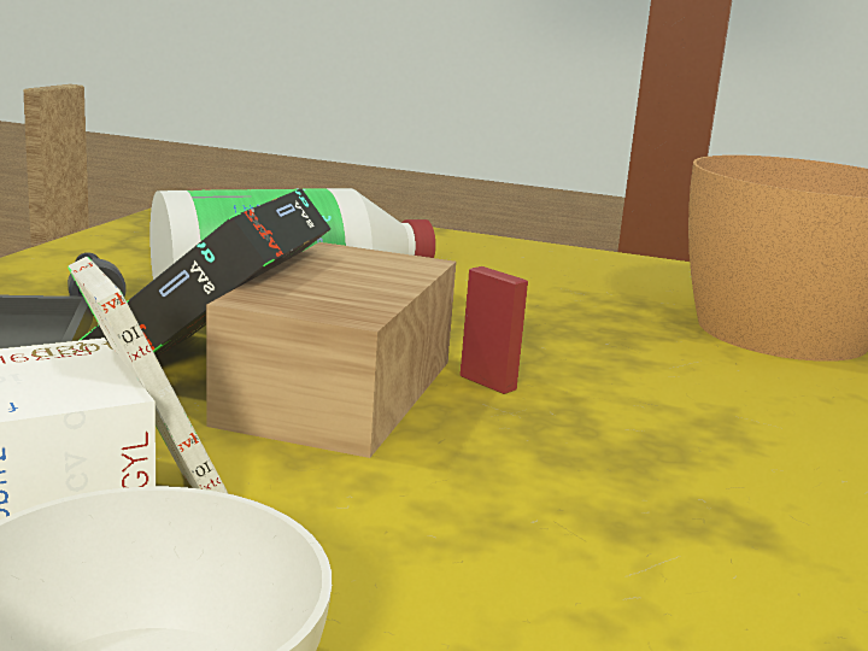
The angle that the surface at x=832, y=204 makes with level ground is 88 degrees.
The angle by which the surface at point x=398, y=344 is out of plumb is 0 degrees.
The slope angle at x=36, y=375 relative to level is 0 degrees.
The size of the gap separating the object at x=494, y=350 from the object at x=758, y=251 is 151 mm.
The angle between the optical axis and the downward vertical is 72 degrees.
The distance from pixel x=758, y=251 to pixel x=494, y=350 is 172 mm.
